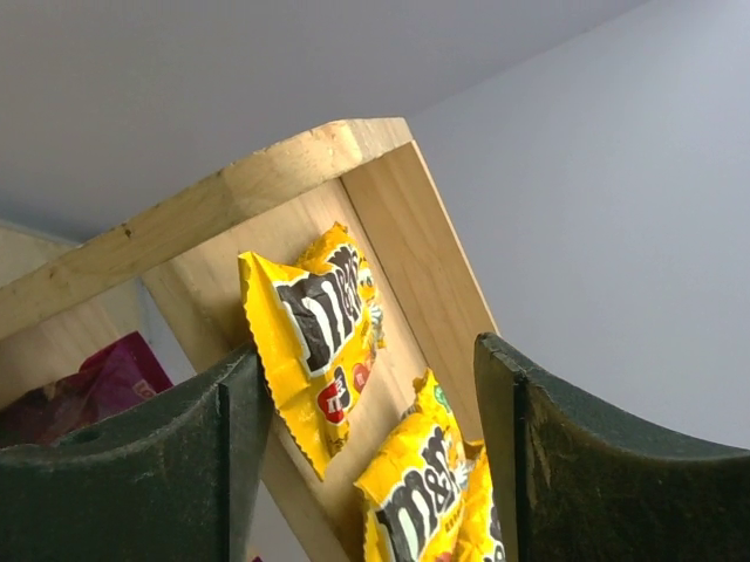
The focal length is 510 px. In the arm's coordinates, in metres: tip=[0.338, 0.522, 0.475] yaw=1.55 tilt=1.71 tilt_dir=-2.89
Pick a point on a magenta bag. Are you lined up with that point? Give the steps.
Magenta bag: pixel (117, 381)
Going straight down, the gripper lands at: (338, 356)
Offset right in the image ≈ 0.029 m, after correcting for the viewing angle (in raw pixels, the point is left of the landing spot)
Offset up in the image ≈ 0.099 m, after correcting for the viewing angle (in raw pixels, the point is below the landing spot)
Image right, in the arm's axes = (cos(yaw), sin(yaw)) = (cos(1.55), sin(1.55)) = (0.021, 1.000)
Image up, in the arm's axes = (-sin(yaw), cos(yaw)) = (-1.000, 0.021)
Move = offset right × image right + offset up × image up = 0.029 × (0.021, 1.000) + 0.099 × (-1.000, 0.021) = (-0.098, 0.031) m
New position = tip + move = (0.338, 0.522) + (-0.098, 0.031) = (0.240, 0.553) m
Length of the move = √((-0.098)² + 0.031²) = 0.103 m
Lined up (within 0.02 m)? 0.103 ≥ 0.02, so no
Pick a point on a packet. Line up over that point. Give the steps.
Packet: pixel (311, 301)
Going straight down, the gripper lands at: (338, 356)
Offset right in the image ≈ -0.017 m
Offset up in the image ≈ 0.008 m
Image right, in the arm's axes = (cos(yaw), sin(yaw)) = (cos(1.55), sin(1.55)) = (0.021, 1.000)
Image up, in the arm's axes = (-sin(yaw), cos(yaw)) = (-1.000, 0.021)
Move = offset right × image right + offset up × image up = -0.017 × (0.021, 1.000) + 0.008 × (-1.000, 0.021) = (-0.008, -0.017) m
New position = tip + move = (0.338, 0.522) + (-0.008, -0.017) = (0.330, 0.505) m
Length of the move = √((-0.008)² + (-0.017)²) = 0.019 m
Lined up already (within 0.02 m)? 0.019 < 0.02, so yes
